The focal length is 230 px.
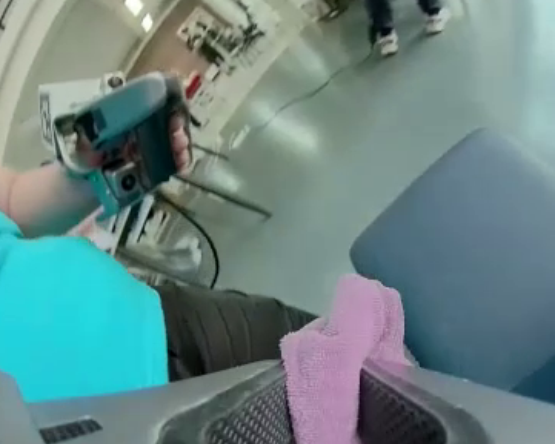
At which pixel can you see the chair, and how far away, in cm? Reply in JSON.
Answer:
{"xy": [509, 248], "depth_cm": 22.5}

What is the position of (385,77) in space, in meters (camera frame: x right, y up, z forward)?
(0.583, 0.860, 1.153)

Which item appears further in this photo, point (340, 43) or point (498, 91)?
point (340, 43)

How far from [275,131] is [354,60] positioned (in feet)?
2.54

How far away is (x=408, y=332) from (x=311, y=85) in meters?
1.88

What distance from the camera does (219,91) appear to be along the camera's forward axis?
4462 mm

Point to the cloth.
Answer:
[343, 371]

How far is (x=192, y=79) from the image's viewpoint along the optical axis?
4.24m

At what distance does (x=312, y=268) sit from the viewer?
1043 millimetres

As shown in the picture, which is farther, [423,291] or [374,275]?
[374,275]

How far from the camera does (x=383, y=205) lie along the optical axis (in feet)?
2.91

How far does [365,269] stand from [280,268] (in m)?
0.83

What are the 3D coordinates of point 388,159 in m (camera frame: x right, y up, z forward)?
(0.484, 0.293, 0.950)

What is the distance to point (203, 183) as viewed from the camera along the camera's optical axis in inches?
47.69

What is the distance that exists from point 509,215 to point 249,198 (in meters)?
1.54

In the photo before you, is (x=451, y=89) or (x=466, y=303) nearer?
(x=466, y=303)

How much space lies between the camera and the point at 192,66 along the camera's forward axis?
4.24 m

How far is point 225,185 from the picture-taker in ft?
6.84

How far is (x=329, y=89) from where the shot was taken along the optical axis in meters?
1.49
